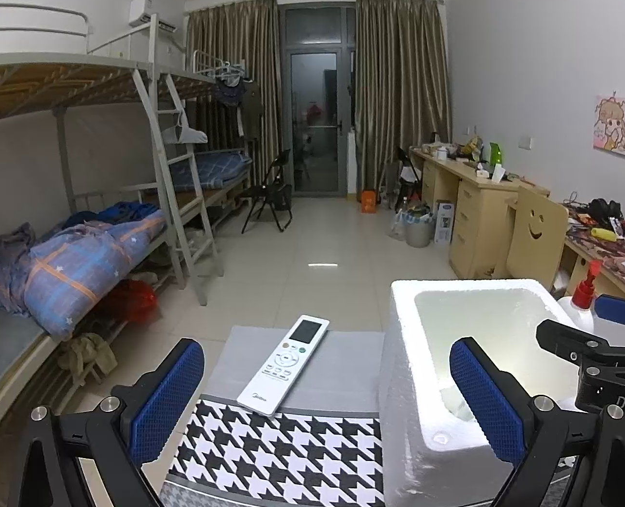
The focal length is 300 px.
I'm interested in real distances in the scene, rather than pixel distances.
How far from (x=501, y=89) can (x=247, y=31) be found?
295.1cm

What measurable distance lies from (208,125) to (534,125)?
3.586 meters

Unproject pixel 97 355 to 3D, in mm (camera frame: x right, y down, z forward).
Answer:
(-1085, 508, 1148)

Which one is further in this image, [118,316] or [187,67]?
[187,67]

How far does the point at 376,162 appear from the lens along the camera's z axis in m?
3.490

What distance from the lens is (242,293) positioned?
1925mm

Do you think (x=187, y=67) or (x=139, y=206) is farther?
(x=187, y=67)

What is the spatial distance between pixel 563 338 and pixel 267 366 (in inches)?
13.21

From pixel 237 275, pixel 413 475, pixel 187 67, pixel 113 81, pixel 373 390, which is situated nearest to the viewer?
pixel 413 475

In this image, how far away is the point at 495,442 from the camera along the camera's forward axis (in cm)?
6.3

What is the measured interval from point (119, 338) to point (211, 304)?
644mm

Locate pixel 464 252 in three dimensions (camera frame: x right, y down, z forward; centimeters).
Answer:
(104.2, -0.5, 186.7)

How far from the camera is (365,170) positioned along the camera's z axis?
11.608 feet

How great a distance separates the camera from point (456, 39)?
253.6cm

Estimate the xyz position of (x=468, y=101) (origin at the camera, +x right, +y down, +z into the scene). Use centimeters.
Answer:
(167.7, -166.2, 262.1)

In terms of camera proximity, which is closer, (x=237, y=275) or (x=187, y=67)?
(x=237, y=275)

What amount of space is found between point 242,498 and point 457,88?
3842 mm

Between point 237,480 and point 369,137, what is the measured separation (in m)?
3.641

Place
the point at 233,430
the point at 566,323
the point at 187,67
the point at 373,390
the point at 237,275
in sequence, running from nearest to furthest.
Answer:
1. the point at 566,323
2. the point at 233,430
3. the point at 373,390
4. the point at 237,275
5. the point at 187,67

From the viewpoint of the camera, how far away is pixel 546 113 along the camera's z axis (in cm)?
137.6

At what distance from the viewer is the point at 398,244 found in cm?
253.8

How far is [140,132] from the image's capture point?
2589mm

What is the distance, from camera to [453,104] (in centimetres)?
302.9
